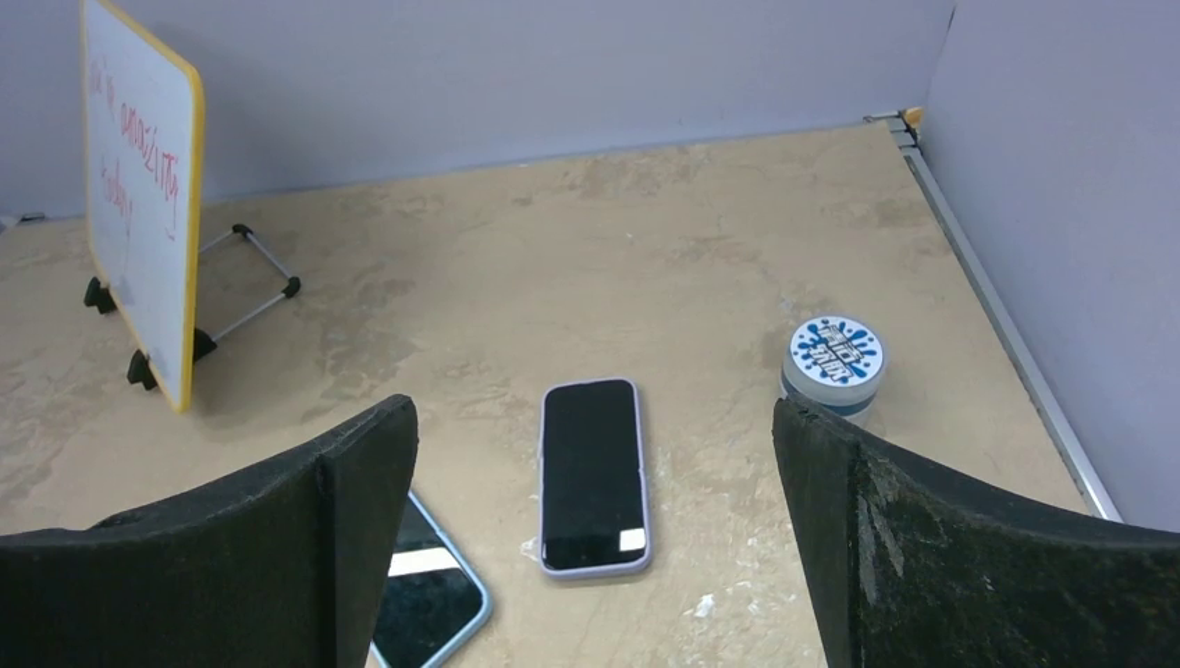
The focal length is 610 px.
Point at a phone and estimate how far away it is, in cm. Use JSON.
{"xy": [596, 525], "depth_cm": 40.4}
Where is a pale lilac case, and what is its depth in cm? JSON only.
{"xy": [621, 569], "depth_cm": 38.7}
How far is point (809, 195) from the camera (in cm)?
59.6
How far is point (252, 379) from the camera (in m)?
0.546
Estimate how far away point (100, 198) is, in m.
0.606
